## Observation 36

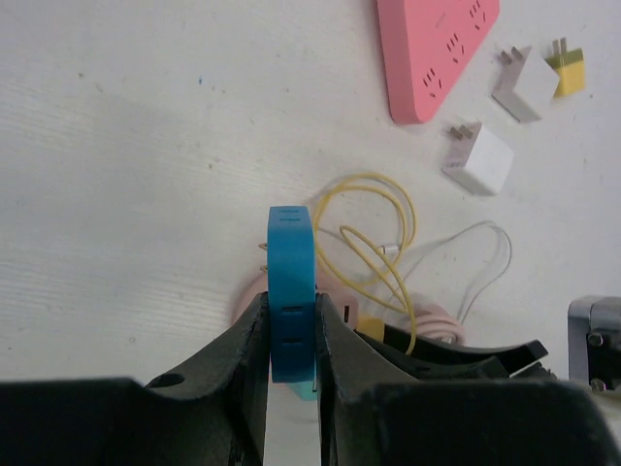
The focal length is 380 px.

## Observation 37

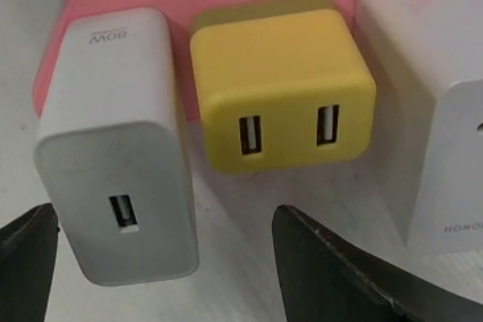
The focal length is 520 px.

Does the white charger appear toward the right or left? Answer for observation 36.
Right.
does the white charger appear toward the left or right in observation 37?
Right.
